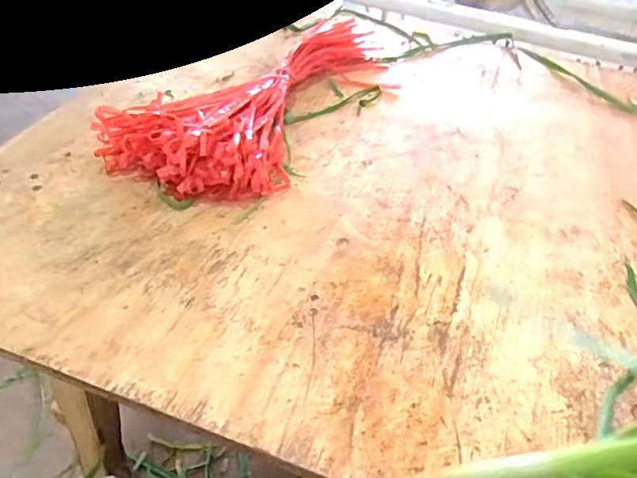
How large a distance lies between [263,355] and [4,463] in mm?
645

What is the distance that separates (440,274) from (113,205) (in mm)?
257

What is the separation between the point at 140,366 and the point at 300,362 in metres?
0.096

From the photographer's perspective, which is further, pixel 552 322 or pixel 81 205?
pixel 81 205

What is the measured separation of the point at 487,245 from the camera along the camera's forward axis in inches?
16.57

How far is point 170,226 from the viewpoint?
0.411 meters

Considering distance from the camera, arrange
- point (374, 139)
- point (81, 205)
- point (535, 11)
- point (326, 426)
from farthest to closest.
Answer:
1. point (535, 11)
2. point (374, 139)
3. point (81, 205)
4. point (326, 426)

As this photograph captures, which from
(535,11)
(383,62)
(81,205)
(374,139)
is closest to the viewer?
(81,205)

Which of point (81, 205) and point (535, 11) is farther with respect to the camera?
point (535, 11)

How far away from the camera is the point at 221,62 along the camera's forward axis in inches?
24.06

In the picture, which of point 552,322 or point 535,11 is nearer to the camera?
point 552,322

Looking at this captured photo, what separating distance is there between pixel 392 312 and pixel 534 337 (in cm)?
9.5

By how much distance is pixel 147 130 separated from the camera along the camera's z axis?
1.458 ft

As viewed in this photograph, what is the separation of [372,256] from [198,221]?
0.137 meters

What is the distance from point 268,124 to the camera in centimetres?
48.8

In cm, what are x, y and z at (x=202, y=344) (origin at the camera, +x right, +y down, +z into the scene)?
(-7.2, 6.6, 33.8)

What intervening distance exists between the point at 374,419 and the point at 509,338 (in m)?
0.112

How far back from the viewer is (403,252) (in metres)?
0.409

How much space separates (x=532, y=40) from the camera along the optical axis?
725 millimetres

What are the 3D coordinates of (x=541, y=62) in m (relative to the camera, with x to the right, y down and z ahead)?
(0.277, -0.220, 0.671)

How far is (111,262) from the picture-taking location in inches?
14.95

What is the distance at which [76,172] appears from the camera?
17.75 inches

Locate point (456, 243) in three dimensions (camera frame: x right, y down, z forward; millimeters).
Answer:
(107, 3, 420)
